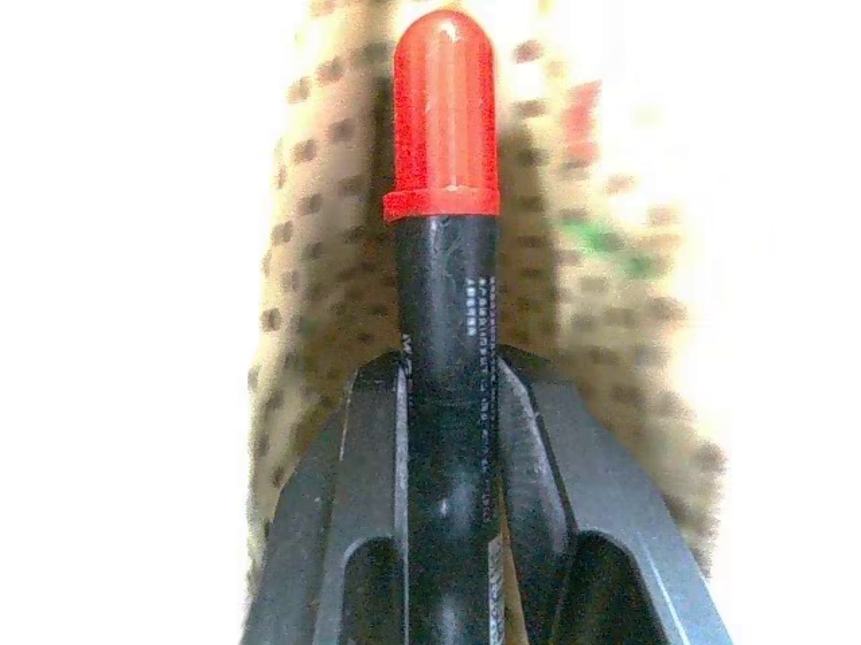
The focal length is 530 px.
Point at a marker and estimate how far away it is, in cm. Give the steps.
Location: (440, 208)
Endpoints: (401, 328), (495, 327)
Size in pixels = sqrt((495 - 401)^2 + (328 - 327)^2) = 94 px
Actual size ≈ 1.5 cm
Depth = focal length * actual size / size in pixels = 530 * 1.5 / 94 = 8.5 cm
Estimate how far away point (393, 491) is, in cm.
6.2
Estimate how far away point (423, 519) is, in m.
0.087
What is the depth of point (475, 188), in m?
0.082
